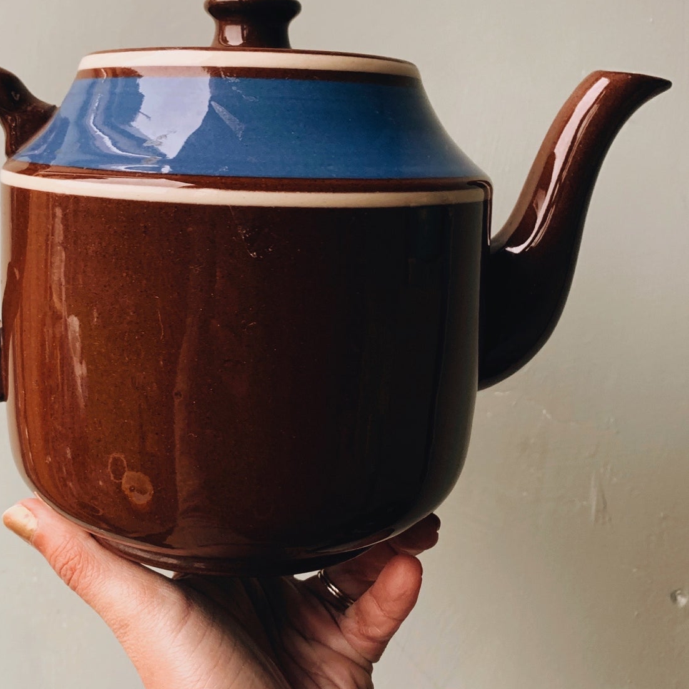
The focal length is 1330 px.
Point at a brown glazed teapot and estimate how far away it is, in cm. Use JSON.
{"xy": [242, 283], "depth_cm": 37.6}
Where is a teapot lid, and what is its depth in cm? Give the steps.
Pixel: (244, 47)
Edges: (80, 62), (412, 64)
Size in the image = √((412 − 80)² + (64 − 62)²) = 332 px
Real size ≈ 10.2 cm
Depth = focal length × real size / size in the image = 1330 × 10.2 / 332 = 40.9 cm
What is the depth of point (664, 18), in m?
0.557
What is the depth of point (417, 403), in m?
0.405
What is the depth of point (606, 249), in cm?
58.4
